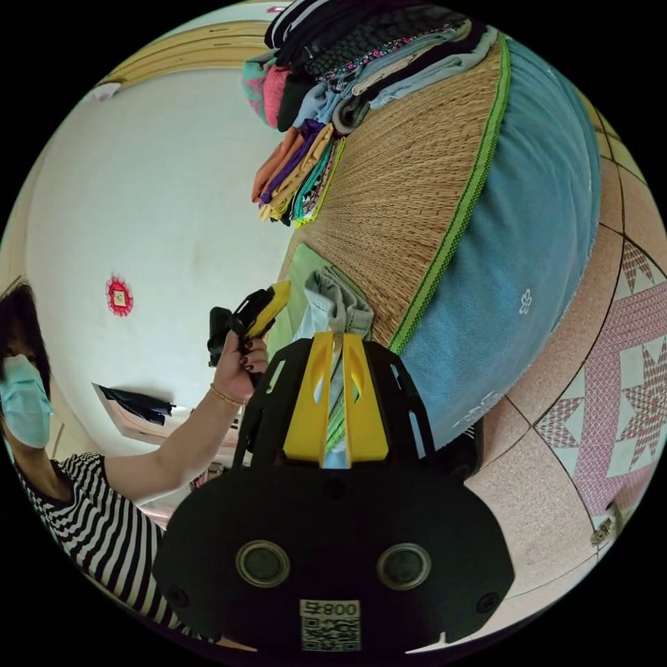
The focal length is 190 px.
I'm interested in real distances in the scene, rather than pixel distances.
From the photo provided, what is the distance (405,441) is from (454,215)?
17.6 centimetres

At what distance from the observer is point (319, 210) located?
625 mm

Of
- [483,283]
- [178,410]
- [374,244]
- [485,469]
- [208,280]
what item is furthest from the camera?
[178,410]

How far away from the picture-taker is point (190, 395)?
148.2 cm

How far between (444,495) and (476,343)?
0.537 ft

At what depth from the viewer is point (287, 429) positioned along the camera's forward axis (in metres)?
0.067

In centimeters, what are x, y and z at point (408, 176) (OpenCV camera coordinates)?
(9.7, -21.7, 19.6)

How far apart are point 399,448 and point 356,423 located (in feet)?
0.061

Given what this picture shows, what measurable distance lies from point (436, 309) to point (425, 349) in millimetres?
39

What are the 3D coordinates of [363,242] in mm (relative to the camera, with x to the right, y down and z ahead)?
(44, -153, 287)

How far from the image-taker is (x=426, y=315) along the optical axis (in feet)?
0.532

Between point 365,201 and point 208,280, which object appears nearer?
point 365,201

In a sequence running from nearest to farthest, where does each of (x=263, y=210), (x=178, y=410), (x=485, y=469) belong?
(x=485, y=469)
(x=263, y=210)
(x=178, y=410)

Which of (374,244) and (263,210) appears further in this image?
(263,210)

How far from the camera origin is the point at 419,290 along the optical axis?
162mm

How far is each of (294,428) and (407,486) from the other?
0.141 ft

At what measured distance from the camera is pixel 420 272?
0.537 ft

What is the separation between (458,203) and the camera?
0.124 meters

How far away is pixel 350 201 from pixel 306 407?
0.451 meters

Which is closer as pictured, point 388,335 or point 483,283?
point 483,283

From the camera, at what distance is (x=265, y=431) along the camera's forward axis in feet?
0.210

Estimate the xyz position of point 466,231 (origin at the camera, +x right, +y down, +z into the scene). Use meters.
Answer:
(0.106, -0.088, 0.123)

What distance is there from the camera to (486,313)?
14.5cm
